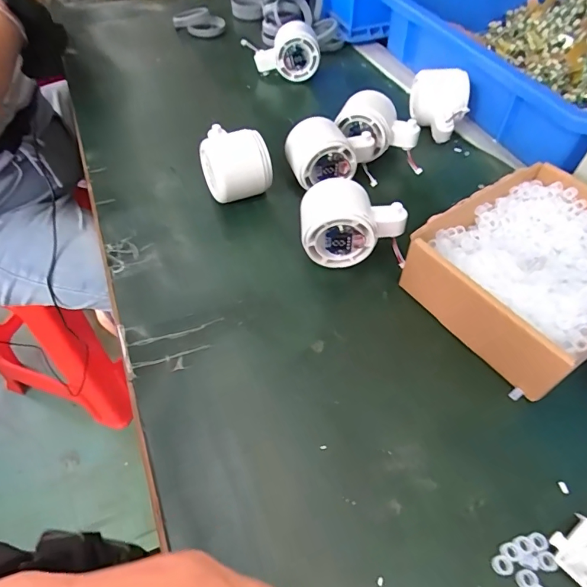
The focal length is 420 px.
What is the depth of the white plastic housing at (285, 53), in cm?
56.1
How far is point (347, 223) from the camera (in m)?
0.320
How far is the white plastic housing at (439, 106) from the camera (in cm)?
47.1
